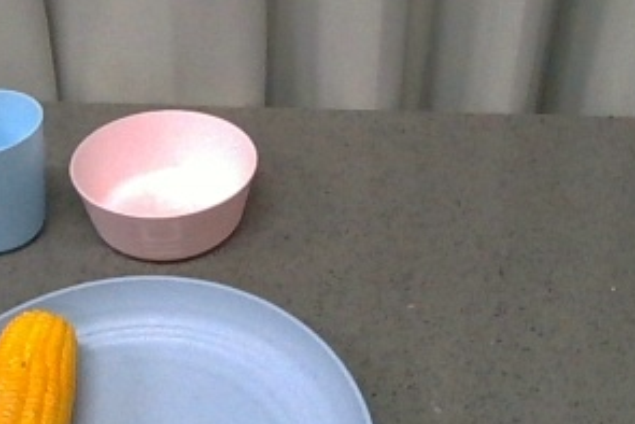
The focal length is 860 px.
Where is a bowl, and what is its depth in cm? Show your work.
Pixel: (160, 177)
Edges: (74, 186), (248, 186)
Apparent span = 248 − 74 = 174 px
Actual span ≈ 11.1 cm
Depth = focal length × actual span / apparent span = 860 × 11.1 / 174 = 54.9 cm
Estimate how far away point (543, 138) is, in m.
0.649
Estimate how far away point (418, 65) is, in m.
0.707
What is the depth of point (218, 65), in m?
0.681
